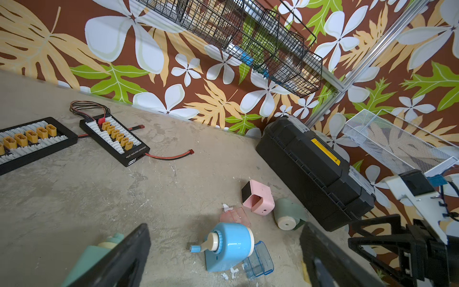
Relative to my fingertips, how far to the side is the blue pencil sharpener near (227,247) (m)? Left 0.001 metres.
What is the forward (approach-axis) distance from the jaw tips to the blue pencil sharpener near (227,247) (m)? 0.099 metres.
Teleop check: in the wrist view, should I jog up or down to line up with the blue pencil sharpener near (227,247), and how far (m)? Down 0.177 metres.
